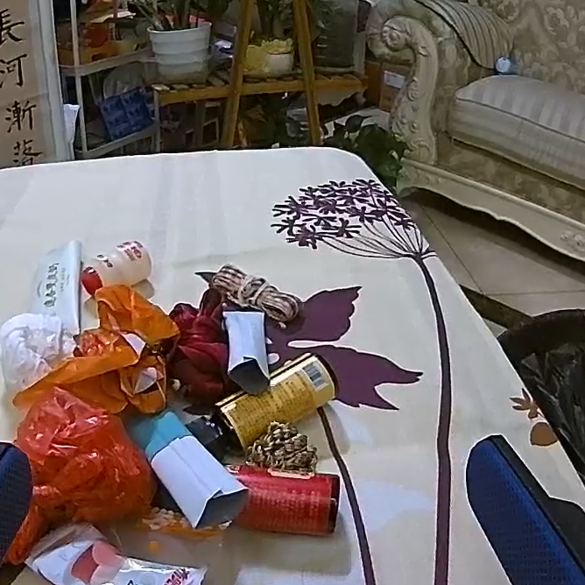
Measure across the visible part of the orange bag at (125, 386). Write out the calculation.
Actual span ~ 4.3 cm
Edge pixels: (75, 347), (157, 412)
Span in pixels = sqrt((157 - 75)**2 + (412 - 347)**2) = 105 px
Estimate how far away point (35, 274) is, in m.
0.34
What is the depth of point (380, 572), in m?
0.18
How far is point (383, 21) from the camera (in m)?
1.51
